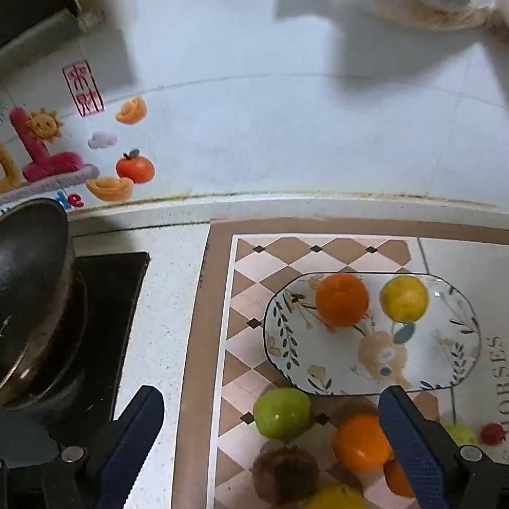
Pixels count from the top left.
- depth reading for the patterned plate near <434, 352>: 0.350 m
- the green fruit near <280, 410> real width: 0.056 m
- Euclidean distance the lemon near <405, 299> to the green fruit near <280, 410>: 0.187 m
